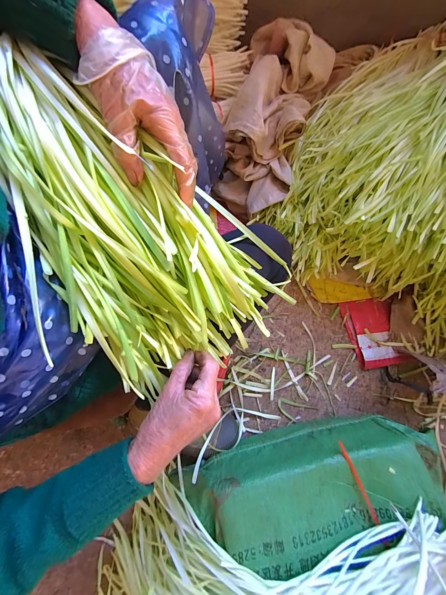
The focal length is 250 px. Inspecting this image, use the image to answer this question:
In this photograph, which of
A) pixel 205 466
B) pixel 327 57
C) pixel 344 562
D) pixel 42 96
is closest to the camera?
pixel 42 96

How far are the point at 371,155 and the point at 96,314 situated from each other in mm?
528

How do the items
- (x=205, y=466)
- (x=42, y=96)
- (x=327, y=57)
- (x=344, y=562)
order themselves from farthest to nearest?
(x=327, y=57), (x=205, y=466), (x=344, y=562), (x=42, y=96)

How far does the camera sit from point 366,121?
0.47 metres

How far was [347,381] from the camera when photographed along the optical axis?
563 mm

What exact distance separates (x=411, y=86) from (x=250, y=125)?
0.30m

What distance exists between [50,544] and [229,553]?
266 millimetres

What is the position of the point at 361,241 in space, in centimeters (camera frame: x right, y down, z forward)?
(26.3, -10.7, 46.6)

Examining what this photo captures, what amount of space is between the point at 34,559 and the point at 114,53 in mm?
409

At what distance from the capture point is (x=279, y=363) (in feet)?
1.88

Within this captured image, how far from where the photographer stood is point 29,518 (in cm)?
21.6

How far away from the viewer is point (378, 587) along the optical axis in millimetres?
316

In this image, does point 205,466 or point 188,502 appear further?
point 205,466

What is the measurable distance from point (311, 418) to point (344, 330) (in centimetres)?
21.6

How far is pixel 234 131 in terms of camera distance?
0.50 metres

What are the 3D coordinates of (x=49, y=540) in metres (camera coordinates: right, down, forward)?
(-0.148, 0.207, 0.210)

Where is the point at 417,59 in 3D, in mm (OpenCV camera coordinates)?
(432, -529, 547)

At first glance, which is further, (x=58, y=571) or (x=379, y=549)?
(x=58, y=571)

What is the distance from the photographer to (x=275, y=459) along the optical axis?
0.42 metres

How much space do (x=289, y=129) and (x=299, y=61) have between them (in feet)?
0.52

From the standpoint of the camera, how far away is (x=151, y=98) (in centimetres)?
20.0

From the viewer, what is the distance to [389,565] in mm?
329

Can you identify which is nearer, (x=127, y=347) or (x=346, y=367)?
(x=127, y=347)
